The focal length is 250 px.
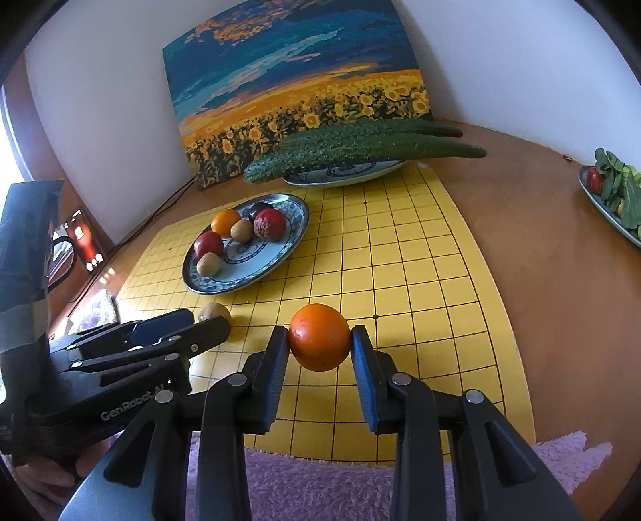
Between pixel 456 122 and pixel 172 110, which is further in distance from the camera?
pixel 172 110

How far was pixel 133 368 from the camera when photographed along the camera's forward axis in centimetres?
7.7

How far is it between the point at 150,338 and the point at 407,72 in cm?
51.8

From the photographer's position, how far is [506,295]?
0.13m

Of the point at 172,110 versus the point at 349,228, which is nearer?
the point at 349,228

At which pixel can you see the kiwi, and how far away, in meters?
(214, 311), 0.171 meters

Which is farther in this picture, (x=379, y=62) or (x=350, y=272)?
(x=379, y=62)

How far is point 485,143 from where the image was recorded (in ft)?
0.96

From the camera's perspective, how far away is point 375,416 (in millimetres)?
65

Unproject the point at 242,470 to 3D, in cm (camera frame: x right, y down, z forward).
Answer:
(-1.9, 4.9, 4.3)

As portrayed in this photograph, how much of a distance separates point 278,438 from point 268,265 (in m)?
0.14

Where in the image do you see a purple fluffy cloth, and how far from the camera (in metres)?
[321,481], 0.085 metres

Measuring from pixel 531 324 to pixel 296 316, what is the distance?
5.87 inches

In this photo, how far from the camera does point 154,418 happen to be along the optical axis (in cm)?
5.2

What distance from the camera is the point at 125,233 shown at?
0.49 meters

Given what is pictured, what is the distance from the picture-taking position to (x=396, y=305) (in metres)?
0.16

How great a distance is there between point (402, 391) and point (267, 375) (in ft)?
0.16

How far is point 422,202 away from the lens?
0.733 ft

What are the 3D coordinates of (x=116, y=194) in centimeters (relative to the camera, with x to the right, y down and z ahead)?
(-51.5, -18.6, 43.8)
